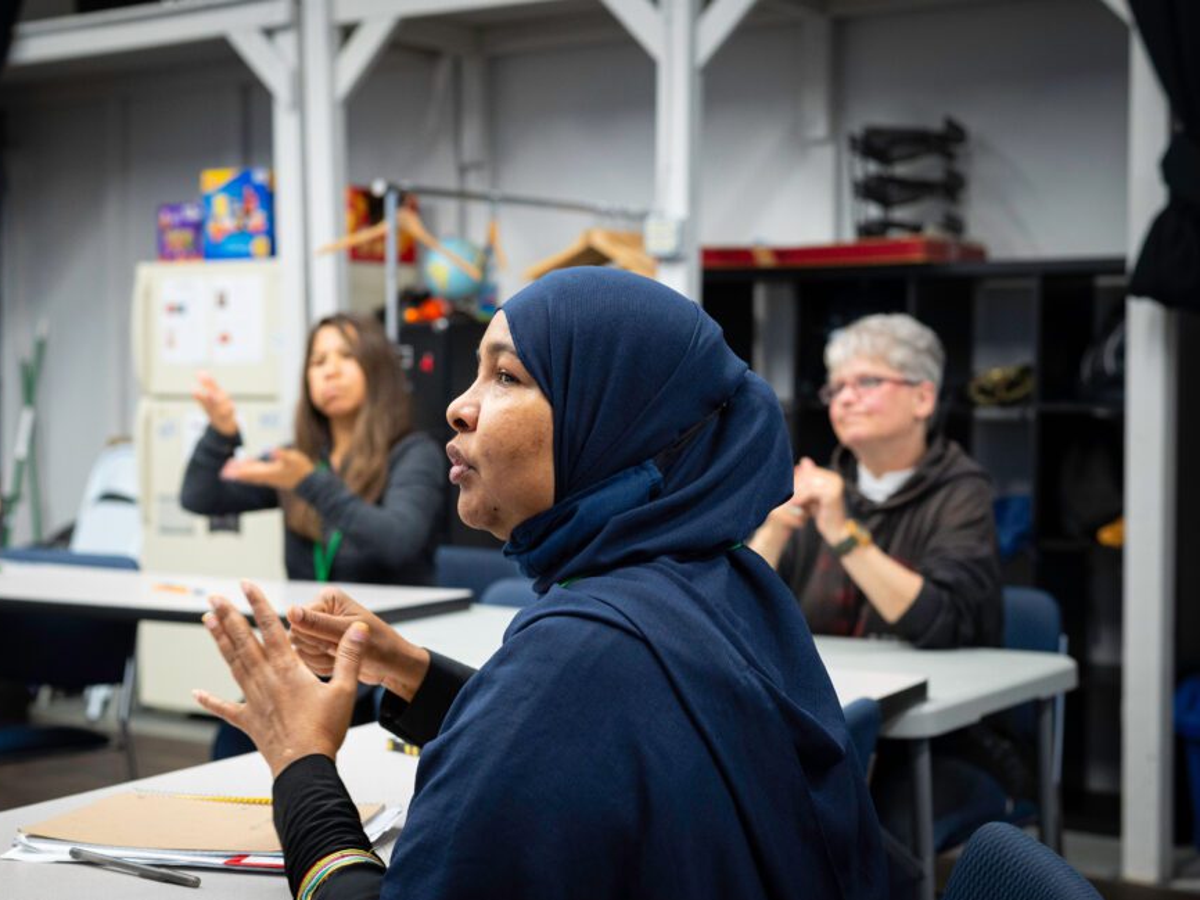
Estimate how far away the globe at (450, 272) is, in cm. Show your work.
Endpoints: (422, 268), (484, 268)
True span ≈ 22.4 cm
Span in the image = 484 − 422 = 62 px
Focal length ≈ 1710 px
Distance from the camera = focal length × true span ÷ span in the image = 1710 × 22.4 ÷ 62 = 617.8 cm
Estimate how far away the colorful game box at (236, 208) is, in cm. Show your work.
Endpoints: (236, 167), (236, 259)
True span ≈ 34.3 cm
Span in the image = 259 − 167 = 92 px
Distance from the camera = focal length × true span ÷ span in the image = 1710 × 34.3 ÷ 92 = 637.5 cm
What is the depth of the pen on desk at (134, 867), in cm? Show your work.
Endpoints: (69, 853), (200, 884)
True span ≈ 13.7 cm
Span in the image = √((200 − 69)² + (884 − 853)²) = 135 px
Distance from the camera = focal length × true span ÷ span in the image = 1710 × 13.7 ÷ 135 = 173.5 cm
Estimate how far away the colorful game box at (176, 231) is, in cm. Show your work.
Endpoints: (180, 202), (180, 261)
True span ≈ 22.9 cm
Span in the image = 261 − 202 = 59 px
Distance from the camera = focal length × true span ÷ span in the image = 1710 × 22.9 ÷ 59 = 663.7 cm
